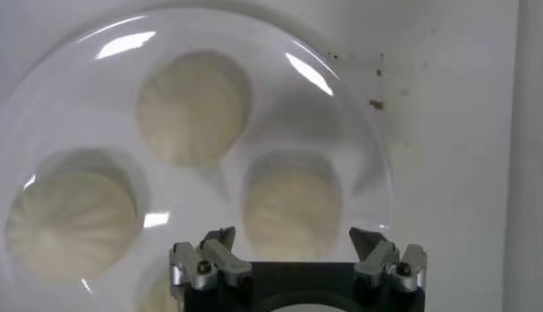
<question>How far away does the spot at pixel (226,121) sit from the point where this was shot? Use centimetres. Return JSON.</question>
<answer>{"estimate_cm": 24.3}</answer>
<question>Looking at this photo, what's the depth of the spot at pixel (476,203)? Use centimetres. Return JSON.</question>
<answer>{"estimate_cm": 29.4}</answer>
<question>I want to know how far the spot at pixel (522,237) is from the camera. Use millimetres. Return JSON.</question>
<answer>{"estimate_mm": 301}</answer>
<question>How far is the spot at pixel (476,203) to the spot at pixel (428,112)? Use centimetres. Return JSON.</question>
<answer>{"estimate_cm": 10.5}</answer>
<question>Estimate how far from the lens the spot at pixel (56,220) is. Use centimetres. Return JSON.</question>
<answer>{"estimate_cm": 19.3}</answer>
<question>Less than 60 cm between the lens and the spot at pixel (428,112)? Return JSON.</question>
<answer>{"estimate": true}</answer>
